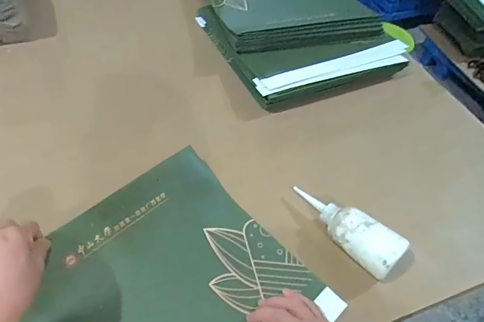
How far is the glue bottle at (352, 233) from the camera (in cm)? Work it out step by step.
Edge pixels: (293, 186), (394, 265)
Physical span: about 17.5 cm
Span in pixels = sqrt((394 - 293)^2 + (265 - 186)^2) = 128 px
Focal length: about 370 px
Distance = focal length * physical span / span in pixels = 370 * 17.5 / 128 = 50.6 cm
